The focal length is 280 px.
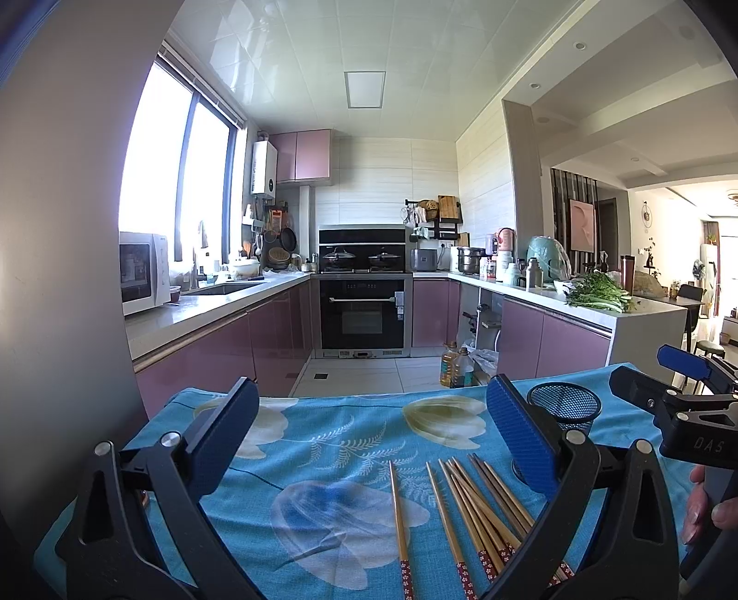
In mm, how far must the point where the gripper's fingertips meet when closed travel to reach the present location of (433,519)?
197

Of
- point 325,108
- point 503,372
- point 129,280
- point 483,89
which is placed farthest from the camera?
point 325,108

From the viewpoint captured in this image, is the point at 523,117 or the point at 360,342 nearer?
the point at 523,117

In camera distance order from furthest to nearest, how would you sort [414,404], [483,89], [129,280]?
[483,89]
[129,280]
[414,404]

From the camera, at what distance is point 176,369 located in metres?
0.581

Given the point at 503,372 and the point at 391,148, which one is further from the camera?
the point at 391,148

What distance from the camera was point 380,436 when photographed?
342mm

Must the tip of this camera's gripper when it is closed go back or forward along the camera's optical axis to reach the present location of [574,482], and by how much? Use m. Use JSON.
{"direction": "back", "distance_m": 0.085}

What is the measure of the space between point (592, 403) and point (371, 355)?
2398 millimetres

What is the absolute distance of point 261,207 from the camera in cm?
248.8

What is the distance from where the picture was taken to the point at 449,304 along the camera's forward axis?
8.232 feet

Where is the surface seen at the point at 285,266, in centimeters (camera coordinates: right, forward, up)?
(-85.5, 271.5, 31.7)

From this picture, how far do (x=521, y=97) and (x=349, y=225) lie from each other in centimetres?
203.7

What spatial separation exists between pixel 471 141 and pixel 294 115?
5.625 ft

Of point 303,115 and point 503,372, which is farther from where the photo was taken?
point 303,115

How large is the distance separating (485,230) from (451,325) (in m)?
0.905

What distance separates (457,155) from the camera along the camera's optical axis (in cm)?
281.5

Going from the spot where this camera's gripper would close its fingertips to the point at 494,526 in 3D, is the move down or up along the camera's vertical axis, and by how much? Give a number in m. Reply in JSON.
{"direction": "down", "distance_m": 0.172}

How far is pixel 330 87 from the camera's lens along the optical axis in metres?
1.725

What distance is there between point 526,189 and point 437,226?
126.3 centimetres

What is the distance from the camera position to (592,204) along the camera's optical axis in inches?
115.17

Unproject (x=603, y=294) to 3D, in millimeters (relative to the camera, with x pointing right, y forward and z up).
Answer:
(800, 743, 12)

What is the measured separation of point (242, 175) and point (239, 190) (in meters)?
0.136

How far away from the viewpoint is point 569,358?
2.753ft

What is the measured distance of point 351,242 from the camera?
279.4 centimetres

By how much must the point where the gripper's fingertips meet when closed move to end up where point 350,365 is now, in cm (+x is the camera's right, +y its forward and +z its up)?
(-18.4, 227.0, -54.8)

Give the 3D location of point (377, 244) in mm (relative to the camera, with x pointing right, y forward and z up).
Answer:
(57, 2749, 524)
